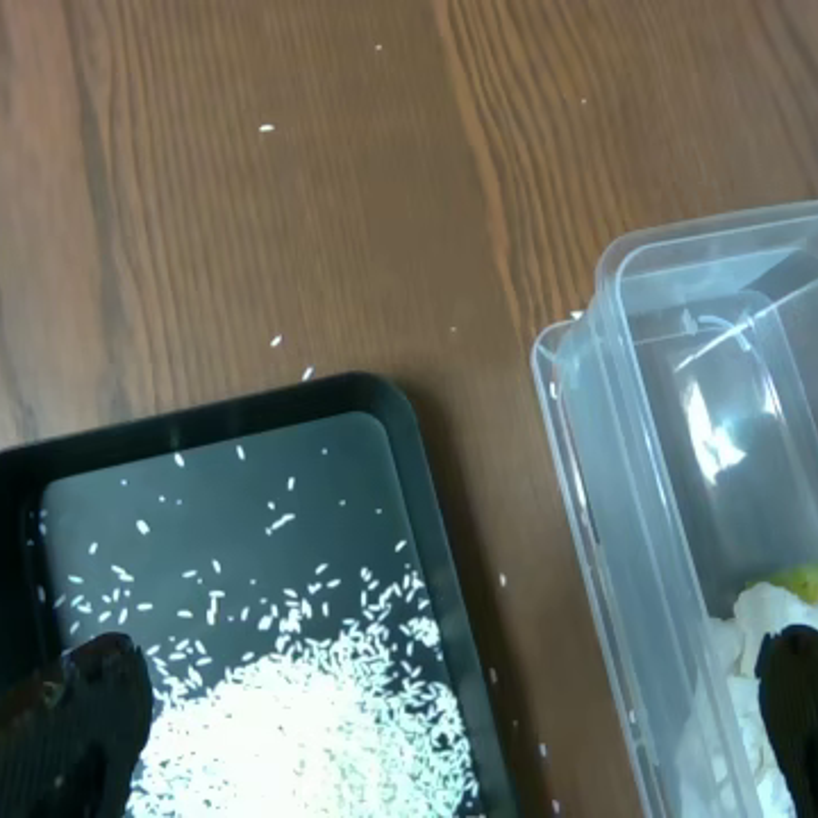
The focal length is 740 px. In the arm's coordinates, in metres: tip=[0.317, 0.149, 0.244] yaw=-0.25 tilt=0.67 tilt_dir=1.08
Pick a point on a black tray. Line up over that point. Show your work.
Black tray: pixel (57, 496)
Going straight down, the gripper lands at: (340, 586)
Error right in the image ≈ -0.125 m
Error up in the image ≈ 0.038 m
Image right, in the arm's axes = (cos(yaw), sin(yaw)) = (cos(-0.25), sin(-0.25)) = (0.969, -0.247)
Image up, in the arm's axes = (-sin(yaw), cos(yaw)) = (0.247, 0.969)
Move = error right × image right + error up × image up = -0.125 × (0.969, -0.247) + 0.038 × (0.247, 0.969) = (-0.112, 0.068) m
Target = tip + move = (0.317, 0.149) + (-0.112, 0.068) = (0.205, 0.217) m
Distance to move = √((-0.112)² + 0.068²) = 0.131 m
Lined up before the move (within 0.02 m)? 0.131 ≥ 0.02, so no
